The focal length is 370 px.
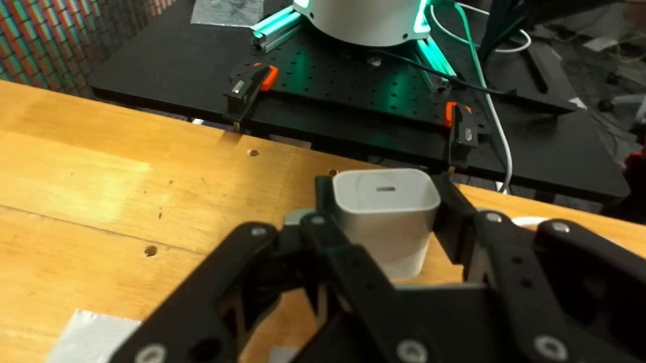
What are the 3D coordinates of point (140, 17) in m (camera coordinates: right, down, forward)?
(-0.645, -0.582, 1.296)

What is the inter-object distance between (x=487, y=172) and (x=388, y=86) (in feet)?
0.513

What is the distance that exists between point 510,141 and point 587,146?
0.101 metres

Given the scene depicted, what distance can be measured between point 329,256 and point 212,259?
0.032 meters

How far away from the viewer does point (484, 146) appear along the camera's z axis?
41.5cm

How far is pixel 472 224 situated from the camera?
133mm

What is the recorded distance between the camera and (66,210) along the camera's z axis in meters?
0.298

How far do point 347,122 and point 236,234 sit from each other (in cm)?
31.5

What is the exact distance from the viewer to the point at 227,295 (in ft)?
0.290

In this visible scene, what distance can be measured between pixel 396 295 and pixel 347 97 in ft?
1.200

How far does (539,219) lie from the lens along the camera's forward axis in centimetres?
33.7

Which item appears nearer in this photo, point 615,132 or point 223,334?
point 223,334

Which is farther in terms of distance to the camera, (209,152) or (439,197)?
(209,152)

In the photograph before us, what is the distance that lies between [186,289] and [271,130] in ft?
1.053

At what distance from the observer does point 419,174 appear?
0.163 meters

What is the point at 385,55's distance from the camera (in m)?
0.508

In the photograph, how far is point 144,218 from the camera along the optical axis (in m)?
0.303

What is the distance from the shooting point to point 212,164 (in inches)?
13.84

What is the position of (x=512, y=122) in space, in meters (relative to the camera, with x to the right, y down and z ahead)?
(0.230, -0.075, 0.454)

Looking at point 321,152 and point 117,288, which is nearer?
point 117,288

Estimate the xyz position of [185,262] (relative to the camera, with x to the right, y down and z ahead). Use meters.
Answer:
(-0.105, 0.060, 0.281)

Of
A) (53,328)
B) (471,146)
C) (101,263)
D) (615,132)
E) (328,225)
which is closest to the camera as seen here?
(328,225)

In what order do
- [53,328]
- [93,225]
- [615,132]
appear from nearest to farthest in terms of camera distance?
[53,328] → [93,225] → [615,132]
